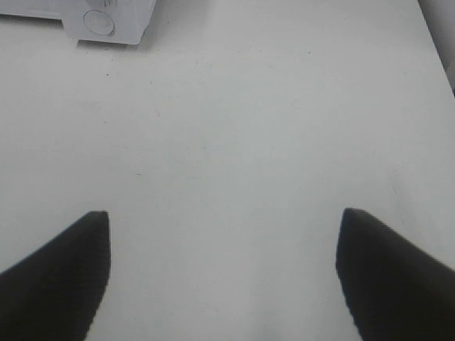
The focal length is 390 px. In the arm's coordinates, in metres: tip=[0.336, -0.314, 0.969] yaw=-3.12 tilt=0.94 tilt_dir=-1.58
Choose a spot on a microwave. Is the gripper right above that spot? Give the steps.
Microwave: at (102, 0)
Where the gripper would land: (204, 335)
Gap right in the image ≈ -0.124 m
Gap up in the image ≈ 0.338 m
Image right, in the arm's axes = (cos(yaw), sin(yaw)) = (cos(-3.12), sin(-3.12)) = (-1.000, -0.022)
Image up, in the arm's axes = (-sin(yaw), cos(yaw)) = (0.022, -1.000)
Move = gap right × image right + gap up × image up = -0.124 × (-1.000, -0.022) + 0.338 × (0.022, -1.000) = (0.131, -0.335) m
Target = tip + move = (0.336, -0.314) + (0.131, -0.335) = (0.467, -0.649) m
Distance to move = √(0.131² + (-0.335)²) = 0.360 m
Lined up (within 0.02 m)? 0.360 ≥ 0.02, so no
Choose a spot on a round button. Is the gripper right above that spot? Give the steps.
Round button: at (99, 22)
Where the gripper would land: (204, 335)
Gap right in the image ≈ -0.134 m
Gap up in the image ≈ 0.337 m
Image right, in the arm's axes = (cos(yaw), sin(yaw)) = (cos(-3.12), sin(-3.12)) = (-1.000, -0.022)
Image up, in the arm's axes = (-sin(yaw), cos(yaw)) = (0.022, -1.000)
Move = gap right × image right + gap up × image up = -0.134 × (-1.000, -0.022) + 0.337 × (0.022, -1.000) = (0.141, -0.334) m
Target = tip + move = (0.336, -0.314) + (0.141, -0.334) = (0.477, -0.648) m
Distance to move = √(0.141² + (-0.334)²) = 0.363 m
Lined up (within 0.02 m)? 0.363 ≥ 0.02, so no
